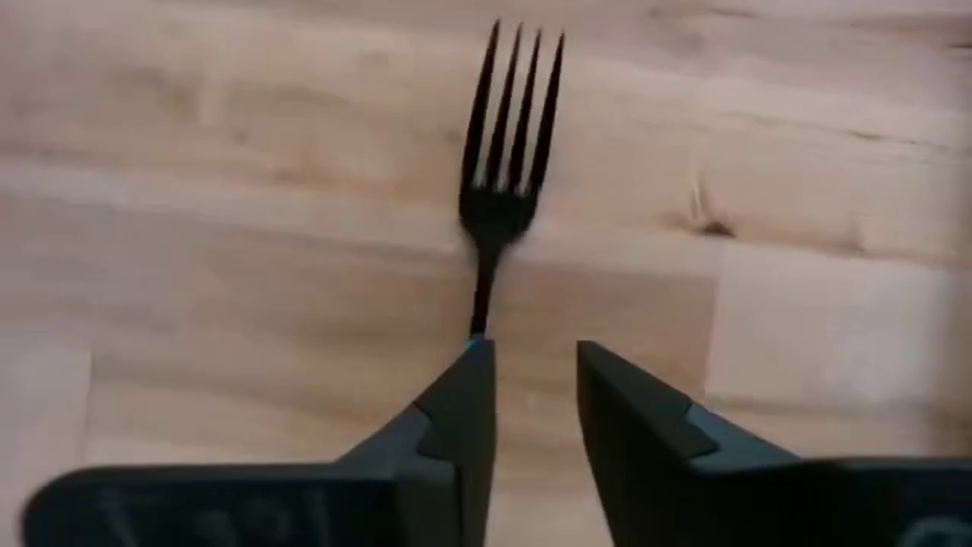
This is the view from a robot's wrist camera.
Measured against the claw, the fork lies left.
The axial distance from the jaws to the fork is 4 centimetres.
